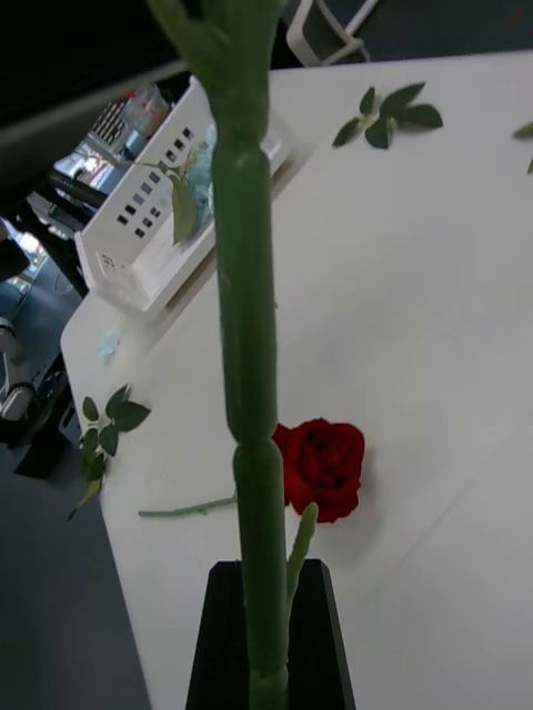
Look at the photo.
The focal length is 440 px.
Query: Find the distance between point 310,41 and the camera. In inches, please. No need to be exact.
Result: 44 in
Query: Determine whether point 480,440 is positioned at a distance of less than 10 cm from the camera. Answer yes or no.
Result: no
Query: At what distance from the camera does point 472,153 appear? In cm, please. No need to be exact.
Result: 43 cm
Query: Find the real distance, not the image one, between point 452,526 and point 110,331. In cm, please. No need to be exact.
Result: 69 cm
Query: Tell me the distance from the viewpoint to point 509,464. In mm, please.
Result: 294 mm
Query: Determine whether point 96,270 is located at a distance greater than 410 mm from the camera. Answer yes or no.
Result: yes
